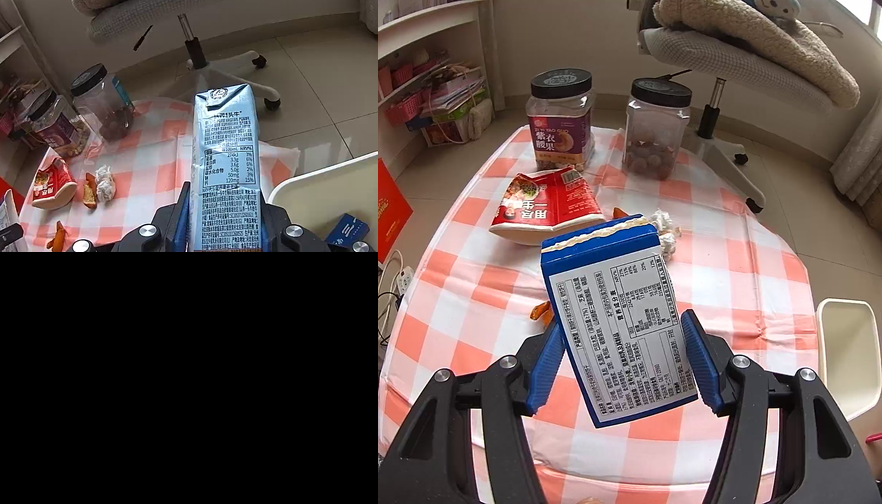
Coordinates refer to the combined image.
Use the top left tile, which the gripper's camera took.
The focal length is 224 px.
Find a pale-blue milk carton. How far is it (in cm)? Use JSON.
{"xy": [227, 188], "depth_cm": 9.5}
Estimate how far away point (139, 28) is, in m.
0.436
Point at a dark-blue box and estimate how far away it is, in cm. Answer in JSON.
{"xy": [347, 229], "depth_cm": 35.1}
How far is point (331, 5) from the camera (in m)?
1.069
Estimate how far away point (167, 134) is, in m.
0.431
